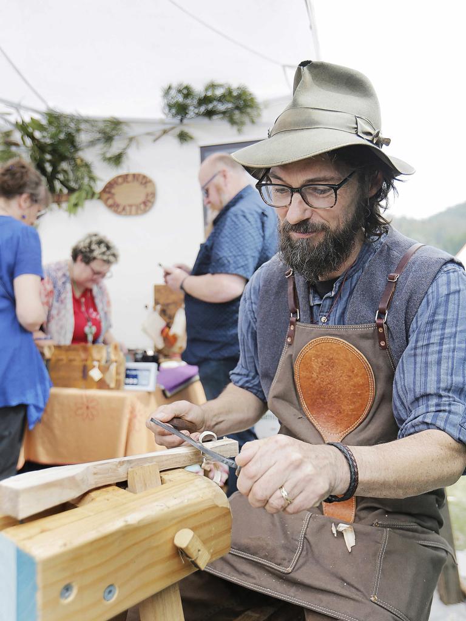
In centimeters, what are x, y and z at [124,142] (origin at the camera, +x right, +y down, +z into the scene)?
(-102, -158, 470)

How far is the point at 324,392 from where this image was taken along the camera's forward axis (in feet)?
4.19

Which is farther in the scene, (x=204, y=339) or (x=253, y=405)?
(x=204, y=339)

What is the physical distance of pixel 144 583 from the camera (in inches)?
27.9

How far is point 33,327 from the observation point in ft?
8.38

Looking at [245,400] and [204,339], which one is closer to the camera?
[245,400]

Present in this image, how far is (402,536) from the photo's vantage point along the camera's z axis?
1.09m

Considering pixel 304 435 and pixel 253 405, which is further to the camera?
pixel 253 405

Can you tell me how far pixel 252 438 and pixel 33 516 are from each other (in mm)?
2118

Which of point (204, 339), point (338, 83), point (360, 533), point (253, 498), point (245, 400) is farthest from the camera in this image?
point (204, 339)

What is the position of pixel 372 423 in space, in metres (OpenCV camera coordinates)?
(0.34, 0.28, 1.22)

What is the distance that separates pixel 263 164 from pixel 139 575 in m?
0.93

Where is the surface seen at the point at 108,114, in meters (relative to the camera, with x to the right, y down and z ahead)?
(-1.13, -1.77, 4.52)

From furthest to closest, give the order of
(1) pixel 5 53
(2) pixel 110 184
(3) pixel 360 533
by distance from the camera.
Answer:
(2) pixel 110 184, (1) pixel 5 53, (3) pixel 360 533

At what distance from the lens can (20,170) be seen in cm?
268

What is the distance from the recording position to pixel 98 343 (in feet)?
12.2

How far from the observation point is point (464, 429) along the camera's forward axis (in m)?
1.02

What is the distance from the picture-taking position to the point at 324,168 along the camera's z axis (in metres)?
1.28

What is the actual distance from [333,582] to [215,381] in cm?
190

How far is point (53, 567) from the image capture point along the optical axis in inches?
22.9

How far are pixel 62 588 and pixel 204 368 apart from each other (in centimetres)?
230

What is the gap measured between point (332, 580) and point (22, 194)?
7.87ft

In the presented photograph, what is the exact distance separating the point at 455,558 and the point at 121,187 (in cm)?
413
